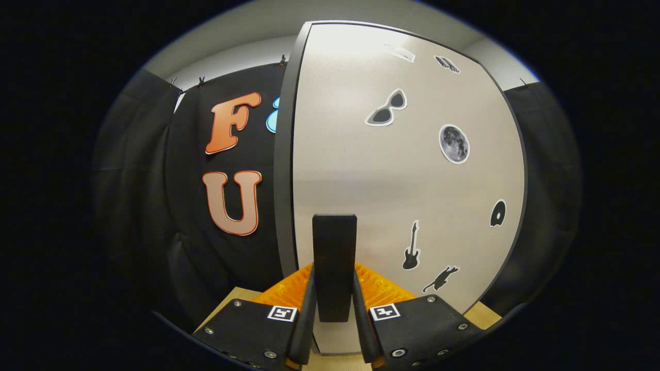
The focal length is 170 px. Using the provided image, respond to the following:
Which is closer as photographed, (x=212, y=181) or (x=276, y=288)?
(x=276, y=288)

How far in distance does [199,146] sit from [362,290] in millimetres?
926

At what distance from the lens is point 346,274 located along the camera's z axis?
11.6 cm

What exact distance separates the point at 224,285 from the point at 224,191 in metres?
0.606

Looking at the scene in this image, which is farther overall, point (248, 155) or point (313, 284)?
point (248, 155)

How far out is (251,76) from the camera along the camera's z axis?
0.600 meters

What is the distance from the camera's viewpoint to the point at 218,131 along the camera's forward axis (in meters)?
0.604

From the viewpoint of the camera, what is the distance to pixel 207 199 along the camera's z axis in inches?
24.79

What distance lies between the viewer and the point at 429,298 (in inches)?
2.37

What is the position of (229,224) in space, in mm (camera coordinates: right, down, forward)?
(-468, 185, 637)

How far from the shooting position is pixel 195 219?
620mm

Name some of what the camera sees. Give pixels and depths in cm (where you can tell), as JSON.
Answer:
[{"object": "black vertical handle", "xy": [334, 262], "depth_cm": 11.8}, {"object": "wooden tabletop", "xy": [238, 292]}, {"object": "cat", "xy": [440, 279]}, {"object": "guitar", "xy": [411, 252]}, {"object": "cabinet door", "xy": [413, 181]}, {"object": "moon", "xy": [454, 143]}]

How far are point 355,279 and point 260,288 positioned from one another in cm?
88.2

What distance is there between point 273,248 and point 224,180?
402 mm

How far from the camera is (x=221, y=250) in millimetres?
657

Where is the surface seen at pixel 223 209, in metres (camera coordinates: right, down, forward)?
(-0.491, 0.106, 0.631)

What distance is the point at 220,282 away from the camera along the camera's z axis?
611 millimetres
